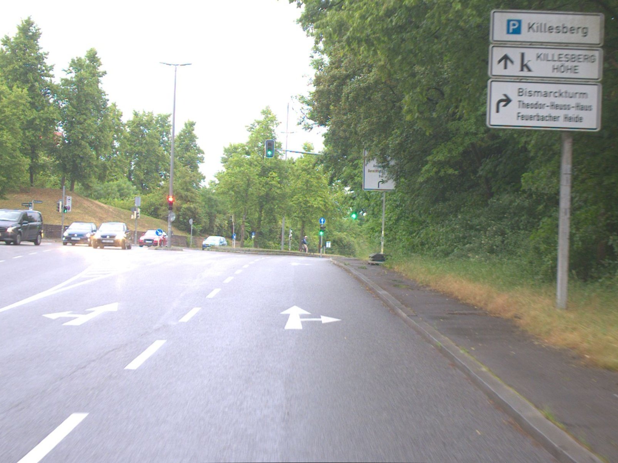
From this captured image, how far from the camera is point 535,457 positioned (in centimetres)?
830

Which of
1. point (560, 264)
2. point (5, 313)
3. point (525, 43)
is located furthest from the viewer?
point (560, 264)

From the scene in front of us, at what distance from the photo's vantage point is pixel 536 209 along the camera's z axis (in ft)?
100

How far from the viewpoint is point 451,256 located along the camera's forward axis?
3341cm

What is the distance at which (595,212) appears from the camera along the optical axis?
957 inches

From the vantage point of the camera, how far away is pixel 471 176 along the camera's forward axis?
3773 centimetres

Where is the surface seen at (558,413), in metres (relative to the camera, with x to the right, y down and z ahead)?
(1.73, 1.26, 9.20)

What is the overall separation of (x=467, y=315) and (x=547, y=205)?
1260 centimetres

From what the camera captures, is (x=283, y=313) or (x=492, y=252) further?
(x=492, y=252)

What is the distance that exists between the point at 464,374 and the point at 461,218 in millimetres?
24706

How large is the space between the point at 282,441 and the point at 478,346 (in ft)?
20.0

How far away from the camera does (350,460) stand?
8.22 meters

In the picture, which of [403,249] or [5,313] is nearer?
[5,313]

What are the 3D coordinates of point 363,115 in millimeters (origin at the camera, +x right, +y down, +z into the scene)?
(1320, -2791, 32190)

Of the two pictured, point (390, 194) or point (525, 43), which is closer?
point (525, 43)

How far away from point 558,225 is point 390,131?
6751 millimetres

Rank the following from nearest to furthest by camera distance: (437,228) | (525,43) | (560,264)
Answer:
1. (525,43)
2. (560,264)
3. (437,228)

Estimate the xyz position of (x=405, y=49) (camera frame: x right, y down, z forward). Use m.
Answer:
(1.38, -2.58, 18.90)

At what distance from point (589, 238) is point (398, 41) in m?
6.78

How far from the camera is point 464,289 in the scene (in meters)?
24.3

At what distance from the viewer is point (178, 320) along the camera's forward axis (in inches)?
749

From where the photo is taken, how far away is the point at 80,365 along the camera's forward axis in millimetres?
13089

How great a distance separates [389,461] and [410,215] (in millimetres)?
35590
